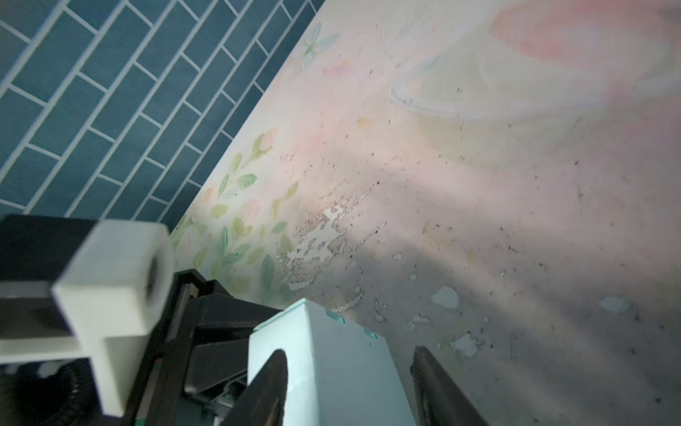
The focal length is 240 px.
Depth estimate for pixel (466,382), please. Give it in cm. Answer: About 17.7 cm.
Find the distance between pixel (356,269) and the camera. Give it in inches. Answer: About 10.0 in.
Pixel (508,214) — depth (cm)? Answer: About 20.2 cm.
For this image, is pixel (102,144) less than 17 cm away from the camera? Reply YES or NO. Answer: NO.
